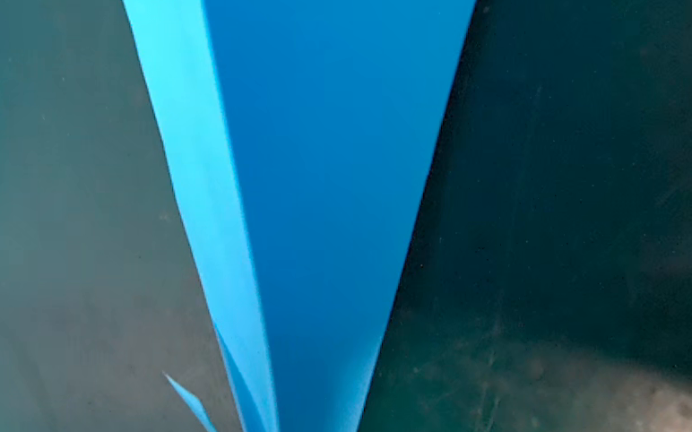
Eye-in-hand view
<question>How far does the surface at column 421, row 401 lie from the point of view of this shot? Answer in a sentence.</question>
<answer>Measured from the camera, the surface at column 421, row 401 is 0.145 meters away.</answer>
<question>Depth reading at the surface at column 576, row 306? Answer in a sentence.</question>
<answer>The distance from the camera to the surface at column 576, row 306 is 0.119 meters.</answer>
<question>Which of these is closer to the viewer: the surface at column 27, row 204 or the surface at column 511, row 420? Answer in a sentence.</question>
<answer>Measured from the camera, the closer of the surface at column 27, row 204 and the surface at column 511, row 420 is the surface at column 511, row 420.</answer>
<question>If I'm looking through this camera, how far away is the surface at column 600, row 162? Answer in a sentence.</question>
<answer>The surface at column 600, row 162 appears at a camera distance of 0.112 meters.</answer>
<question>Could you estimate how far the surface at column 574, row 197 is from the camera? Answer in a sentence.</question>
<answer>The surface at column 574, row 197 lies at roughly 0.116 meters from the camera.</answer>
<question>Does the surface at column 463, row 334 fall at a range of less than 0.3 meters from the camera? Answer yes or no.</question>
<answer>Yes</answer>
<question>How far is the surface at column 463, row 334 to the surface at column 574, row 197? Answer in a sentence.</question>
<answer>The vector from the surface at column 463, row 334 to the surface at column 574, row 197 has a length of 0.036 meters.</answer>
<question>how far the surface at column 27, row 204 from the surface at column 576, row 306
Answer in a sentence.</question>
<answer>The straight-line distance between the surface at column 27, row 204 and the surface at column 576, row 306 is 0.251 meters.</answer>
